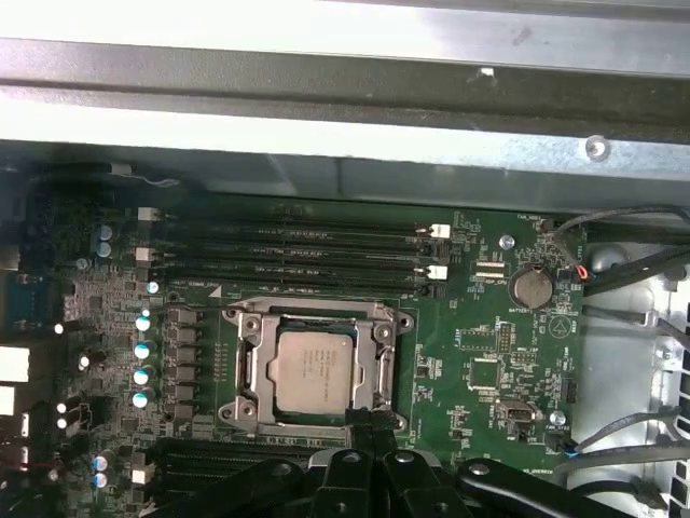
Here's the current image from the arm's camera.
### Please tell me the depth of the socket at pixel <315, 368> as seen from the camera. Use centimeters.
22.7 cm.

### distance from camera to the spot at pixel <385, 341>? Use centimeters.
22.9 cm.

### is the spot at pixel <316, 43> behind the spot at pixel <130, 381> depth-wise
No.

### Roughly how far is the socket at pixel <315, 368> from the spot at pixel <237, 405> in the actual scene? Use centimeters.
4.8 cm.

